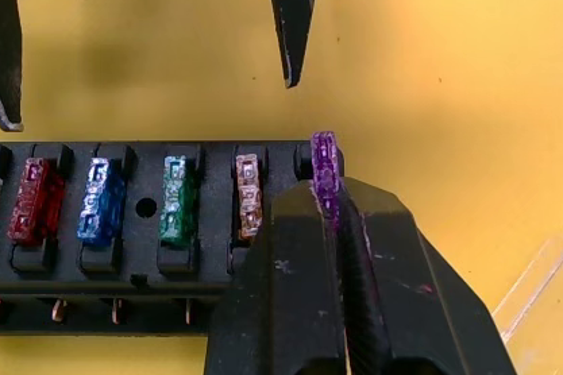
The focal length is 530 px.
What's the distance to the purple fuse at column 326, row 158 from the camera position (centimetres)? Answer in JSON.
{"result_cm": 9.8}

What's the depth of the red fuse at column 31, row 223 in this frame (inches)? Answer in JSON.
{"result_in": 4.4}

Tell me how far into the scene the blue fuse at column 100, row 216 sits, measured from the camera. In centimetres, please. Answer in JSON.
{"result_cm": 11.2}

